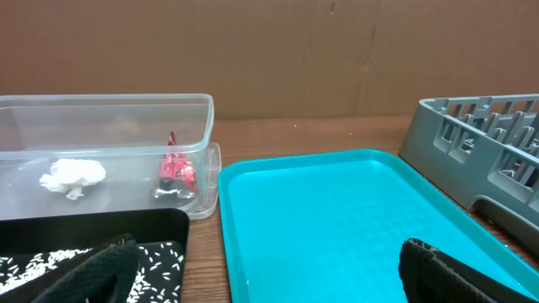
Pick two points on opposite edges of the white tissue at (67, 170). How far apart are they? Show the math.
Actual size ≈ 4.0 cm
Endpoints: (59, 160), (82, 189)
Size in pixels = √((82 − 59)² + (189 − 160)²) = 37 px
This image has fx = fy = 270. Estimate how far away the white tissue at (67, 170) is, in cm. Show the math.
Depth = focal length × actual size / size in pixels = 270 × 4.0 / 37 = 29.2 cm
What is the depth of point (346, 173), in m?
0.437
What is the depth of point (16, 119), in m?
0.399
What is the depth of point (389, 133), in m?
0.581
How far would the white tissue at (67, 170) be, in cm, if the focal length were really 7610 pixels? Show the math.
Depth = focal length × actual size / size in pixels = 7610 × 4.0 / 37 = 822.7 cm
